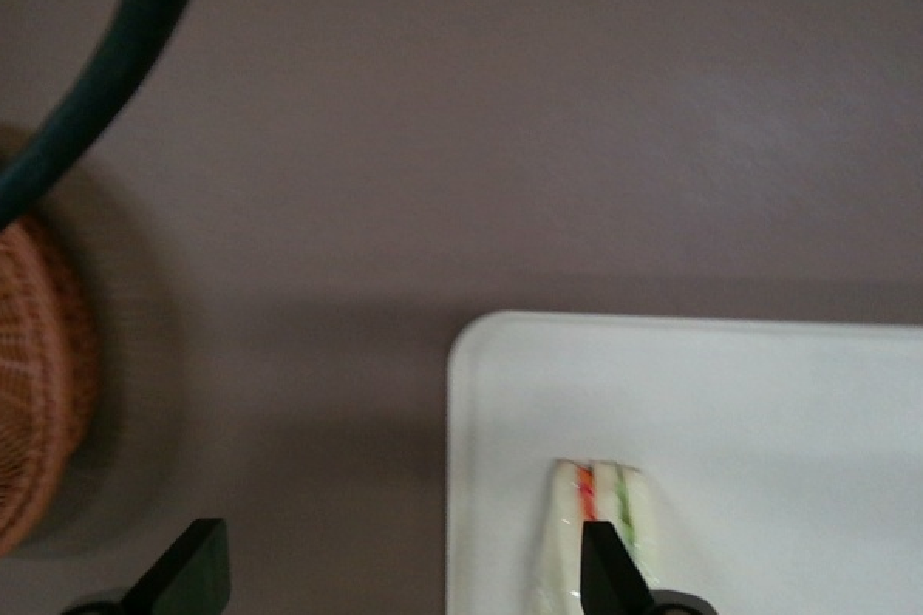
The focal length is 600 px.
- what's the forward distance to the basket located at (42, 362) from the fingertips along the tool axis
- around 0.159 m
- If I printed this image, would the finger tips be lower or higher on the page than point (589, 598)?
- higher
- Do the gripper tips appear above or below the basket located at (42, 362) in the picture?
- below
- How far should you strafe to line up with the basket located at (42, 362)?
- 0.206 m to the left
